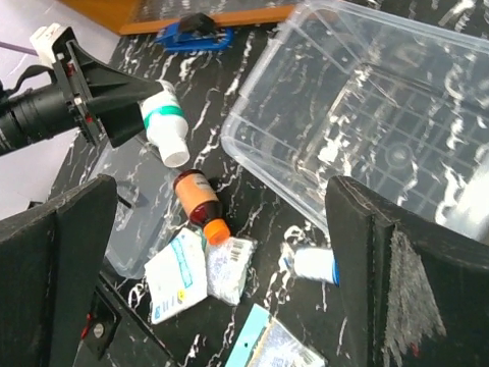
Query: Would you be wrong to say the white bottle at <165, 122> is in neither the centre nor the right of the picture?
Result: no
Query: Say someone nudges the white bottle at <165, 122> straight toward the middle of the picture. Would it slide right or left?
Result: right
